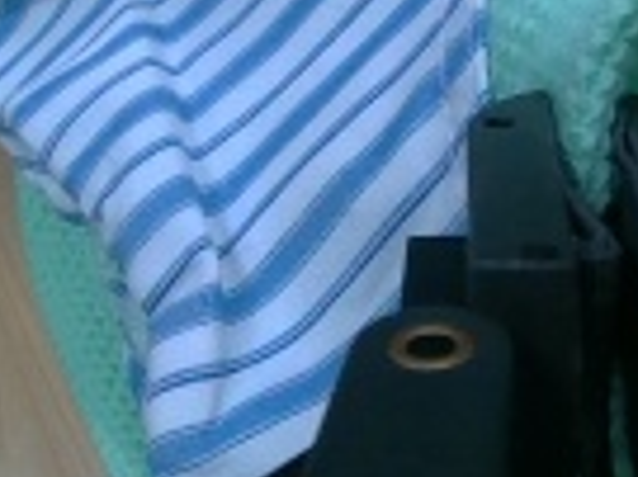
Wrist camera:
(1) More than 4 inches between the camera and the point at <229, 115>? (Y/N)
Solution: Y.
(2) Give an estimate of the distance between the point at <389, 82> and the point at <229, 115>.
Solution: About 0.9 inches.
(3) When you look at this photo, can you tell me which of the two, the point at <432, 408> or the point at <163, 238>, is positioned farther away from the camera that took it?
Solution: The point at <163, 238>.
